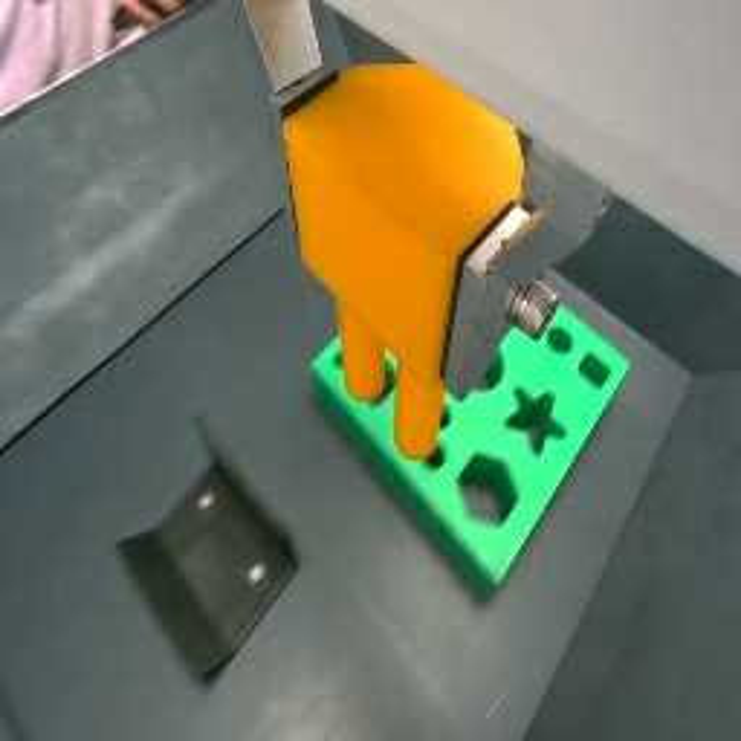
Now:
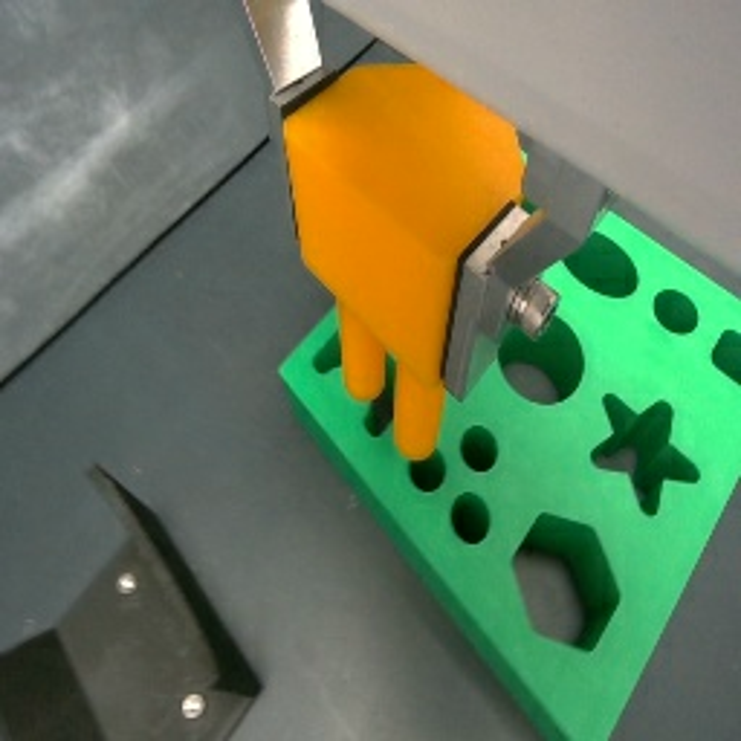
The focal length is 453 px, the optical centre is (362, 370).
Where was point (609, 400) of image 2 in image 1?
[518, 390]
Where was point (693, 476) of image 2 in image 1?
[563, 433]
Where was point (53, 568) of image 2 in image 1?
[148, 494]
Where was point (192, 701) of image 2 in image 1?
[254, 572]
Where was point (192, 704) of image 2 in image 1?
[254, 574]
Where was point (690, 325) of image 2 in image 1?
[568, 348]
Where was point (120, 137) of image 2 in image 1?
[187, 196]
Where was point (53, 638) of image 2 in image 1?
[153, 536]
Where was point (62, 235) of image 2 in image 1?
[144, 264]
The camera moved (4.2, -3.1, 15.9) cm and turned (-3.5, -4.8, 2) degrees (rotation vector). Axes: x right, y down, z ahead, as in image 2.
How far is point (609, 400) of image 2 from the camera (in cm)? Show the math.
Same point in image 1: (518, 390)
Lens distortion: small
Corrected for the turn = (518, 390) rotated by (3.5, 4.8, -2) degrees = (562, 356)
Shift in x = 562 - 609 = -47 px
Pixels from centre = 562 - 362 = 200 px
Depth = (focal length × move right - pixels from centre × move ahead) / shift = (453 × 4.2 - 200 × 15.9) / (-47) = (1902.6 - 3180) / (-47) = -1277.4 / (-47) = 27.2 cm
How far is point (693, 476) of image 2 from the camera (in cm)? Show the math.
Same point in image 1: (563, 433)
Lens distortion: small, but non-square pixels can throw off triangulation
Depth by eye ≈ 25.2 cm
